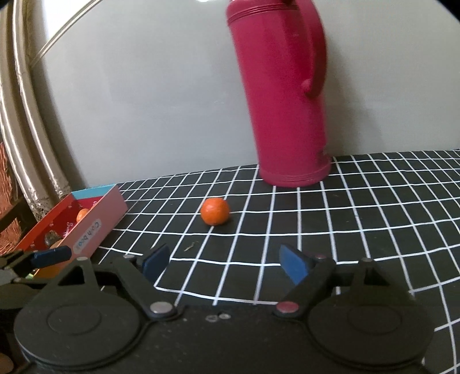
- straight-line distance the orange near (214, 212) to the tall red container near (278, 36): 253 mm
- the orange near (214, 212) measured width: 39 mm
